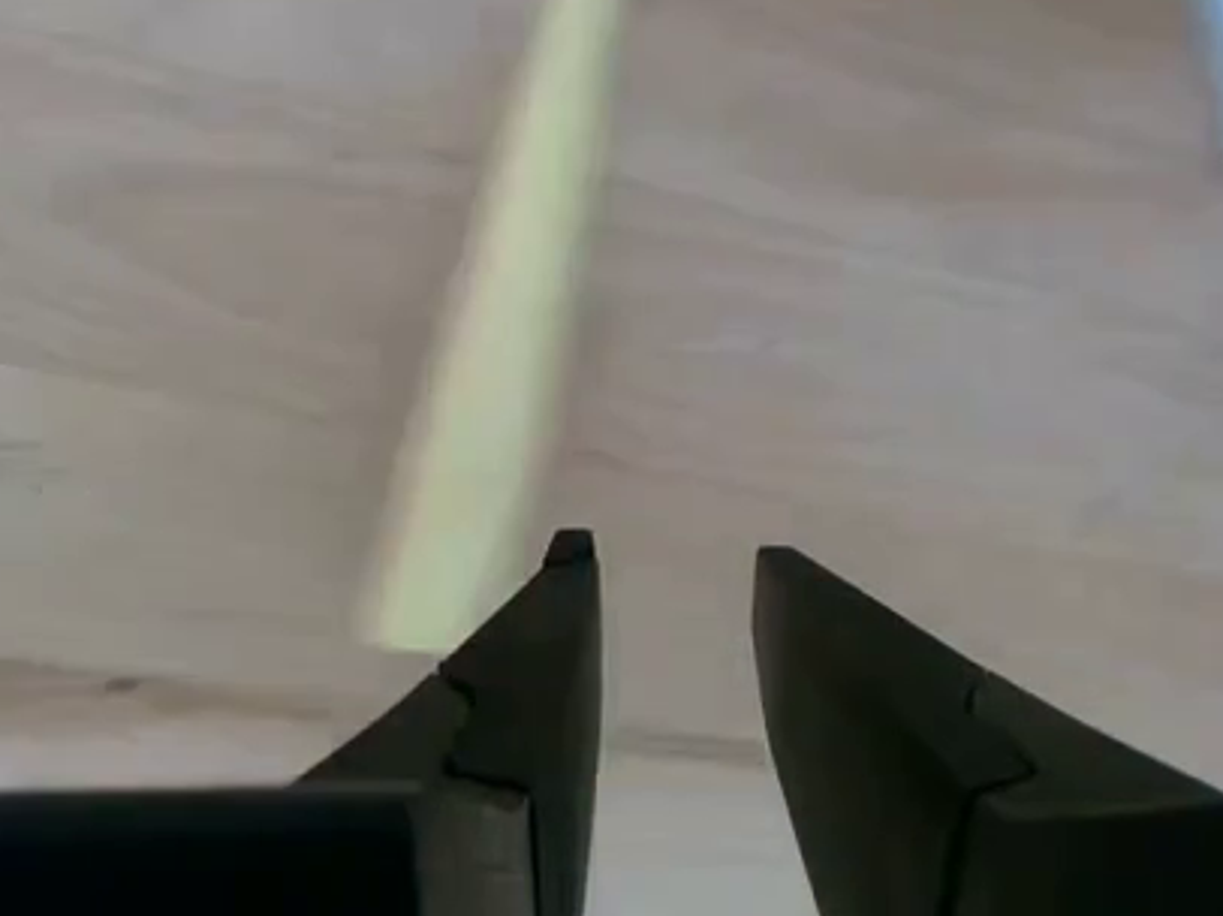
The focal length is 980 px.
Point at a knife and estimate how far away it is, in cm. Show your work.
Pixel: (486, 345)
Opposite edges: (469, 237), (583, 265)
Size in the image = √((583 - 469)² + (265 - 237)²) = 117 px
True size ≈ 1.9 cm
Distance = focal length × true size / size in the image = 980 × 1.9 / 117 = 15.9 cm
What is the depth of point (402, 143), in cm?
14.8
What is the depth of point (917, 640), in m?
0.081
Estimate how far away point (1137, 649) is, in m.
0.197
